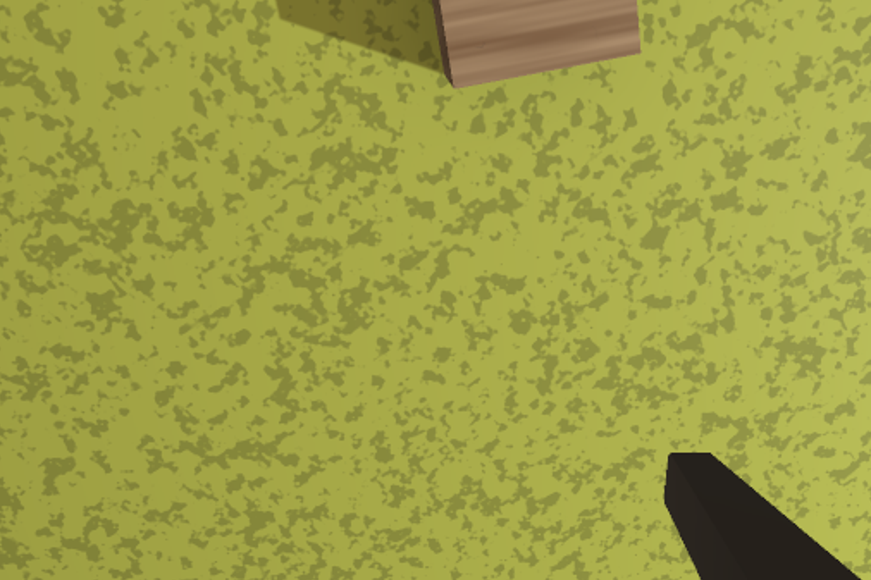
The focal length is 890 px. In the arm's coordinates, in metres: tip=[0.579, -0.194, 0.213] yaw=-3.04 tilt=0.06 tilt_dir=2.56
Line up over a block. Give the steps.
Block: pixel (536, 2)
Going straight down, the gripper lands at: (331, 127)
Gap right in the picture ≈ 0.071 m
Gap up in the picture ≈ 0.049 m
Picture right, in the arm's axes = (cos(yaw), sin(yaw)) = (cos(-3.04), sin(-3.04)) = (-0.995, -0.101)
Picture up, in the arm's axes = (-sin(yaw), cos(yaw)) = (0.101, -0.995)
Move = gap right × picture right + gap up × picture up = 0.071 × (-0.995, -0.101) + 0.049 × (0.101, -0.995) = (-0.066, -0.056) m
Target = tip + move = (0.579, -0.194) + (-0.066, -0.056) = (0.513, -0.250) m
Distance to move = √((-0.066)² + (-0.056)²) = 0.087 m
Lined up before moving (within 0.02 m)? 0.087 ≥ 0.02, so no
